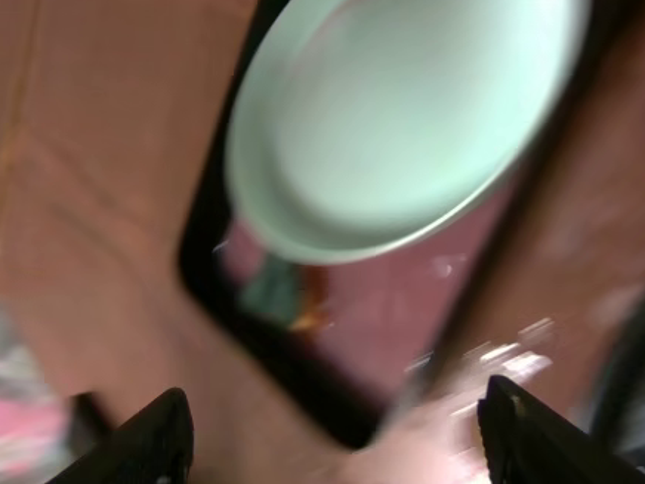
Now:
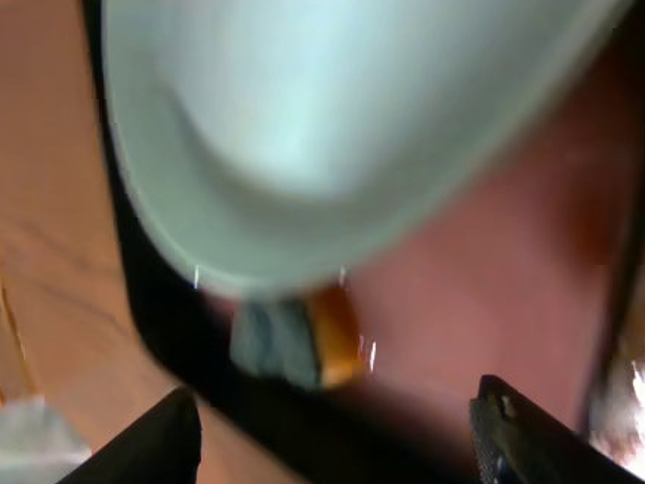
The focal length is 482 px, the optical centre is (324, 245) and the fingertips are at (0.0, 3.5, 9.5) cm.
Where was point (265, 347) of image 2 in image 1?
[266, 297]
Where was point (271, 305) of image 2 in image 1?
[282, 274]
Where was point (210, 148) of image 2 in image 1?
[284, 178]
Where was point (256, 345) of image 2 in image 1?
[260, 294]
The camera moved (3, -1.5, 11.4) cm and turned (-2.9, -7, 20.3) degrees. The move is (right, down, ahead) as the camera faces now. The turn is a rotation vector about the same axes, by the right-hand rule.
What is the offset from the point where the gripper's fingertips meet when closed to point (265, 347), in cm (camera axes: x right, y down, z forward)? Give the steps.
Match in image 1: (266, 297)
Lens distortion: small
Without the rotation = (266, 297) rotated by (2.9, 7, -20.3) degrees = (341, 279)
Shift in x = 341 - 265 = 76 px
Pixels from centre = 341 - 324 = 17 px
Depth = (focal length * move right - pixels from centre * move ahead) / shift = (482 * 3 - 17 * 11.4) / 76 = (1446 - 193.8) / 76 = 1252.2 / 76 = 16.5 cm
Right of the camera = (x - centre x) * depth / focal length = (265 - 324) * 16.5 / 482 = -2.0 cm
Down from the camera = (y - centre y) * depth / focal length = (347 - 245) * 16.5 / 482 = 3.5 cm
From the fingertips = (right, down, depth) - fingertips = (-2.0, 3.5, 16.5) - (0.0, 3.5, 9.5) = (-2.0, 0.0, 7.0) cm
Between the fingers? no
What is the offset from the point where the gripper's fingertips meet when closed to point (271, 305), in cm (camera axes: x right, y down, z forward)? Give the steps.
Match in image 1: (282, 274)
Lens distortion: small
Without the rotation = (282, 274) rotated by (2.9, 7, -20.3) degrees = (348, 252)
Shift in x = 348 - 271 = 77 px
Pixels from centre = 348 - 324 = 24 px
Depth = (focal length * move right - pixels from centre * move ahead) / shift = (482 * 3 - 24 * 11.4) / 77 = (1446 - 273.6) / 77 = 1172.4 / 77 = 15.2 cm
Right of the camera = (x - centre x) * depth / focal length = (271 - 324) * 15.2 / 482 = -1.7 cm
Down from the camera = (y - centre y) * depth / focal length = (305 - 245) * 15.2 / 482 = 1.9 cm
From the fingertips = (right, down, depth) - fingertips = (-1.7, 1.9, 15.2) - (0.0, 3.5, 9.5) = (-1.7, -1.6, 5.7) cm
Between the fingers? no
